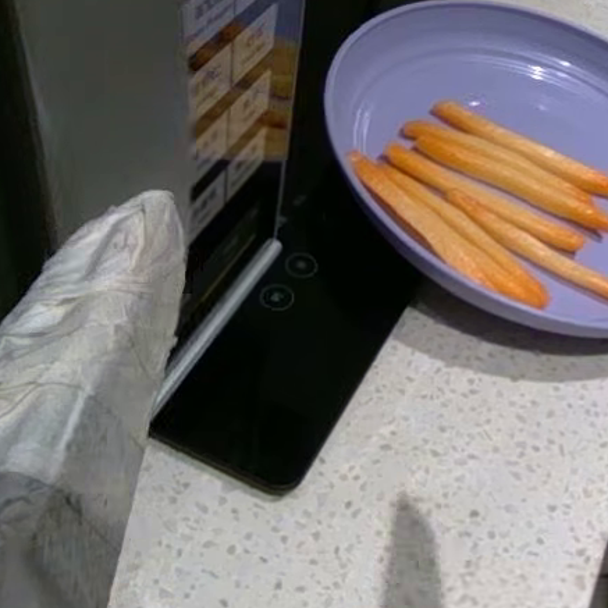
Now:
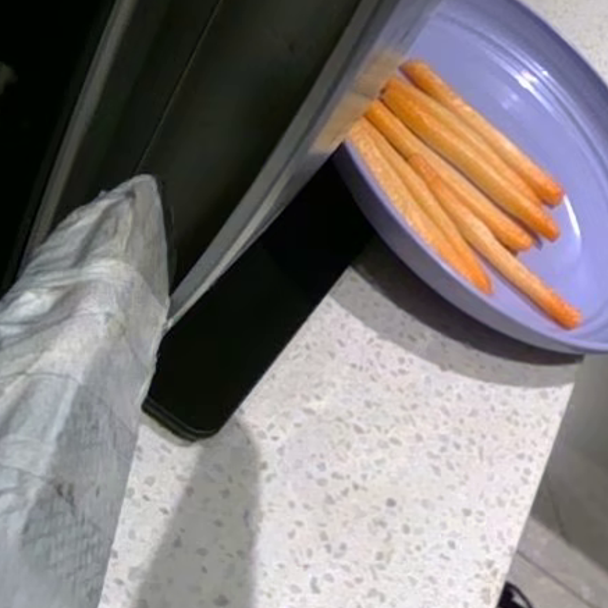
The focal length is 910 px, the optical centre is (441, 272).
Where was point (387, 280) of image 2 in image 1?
[448, 311]
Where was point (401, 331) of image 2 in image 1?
[468, 355]
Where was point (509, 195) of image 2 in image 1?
[556, 200]
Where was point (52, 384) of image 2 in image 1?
on the gripper
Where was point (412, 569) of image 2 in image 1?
[502, 570]
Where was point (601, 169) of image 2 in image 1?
out of view
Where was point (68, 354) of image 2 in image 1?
on the gripper
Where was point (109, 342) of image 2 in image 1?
on the gripper
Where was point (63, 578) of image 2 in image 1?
on the gripper
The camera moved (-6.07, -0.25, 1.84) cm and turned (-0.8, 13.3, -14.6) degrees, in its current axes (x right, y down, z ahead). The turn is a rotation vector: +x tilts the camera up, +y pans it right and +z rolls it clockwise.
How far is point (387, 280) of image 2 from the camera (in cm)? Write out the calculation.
Same point in image 1: (448, 311)
Lens distortion: small
Without the rotation = (448, 311) rotated by (0.8, -13.3, 14.6) degrees = (227, 272)
Shift in x = 227 - 387 = -160 px
Pixels from centre = 227 - 441 = -214 px
Depth = (focal length · move right - pixels from centre · move ahead) / shift = (910 · (-6.07) - (-214) · 1.84) / (-160) = (-5523.7 - (-393.76)) / (-160) = -5129.94 / (-160) = 32.1 cm
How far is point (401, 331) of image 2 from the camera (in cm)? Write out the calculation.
Same point in image 1: (468, 355)
Lens distortion: small
Without the rotation = (468, 355) rotated by (0.8, -13.3, 14.6) degrees = (236, 321)
Shift in x = 236 - 401 = -165 px
Pixels from centre = 236 - 441 = -205 px
Depth = (focal length · move right - pixels from centre · move ahead) / shift = (910 · (-6.07) - (-205) · 1.84) / (-165) = (-5523.7 - (-377.2)) / (-165) = -5146.5 / (-165) = 31.2 cm
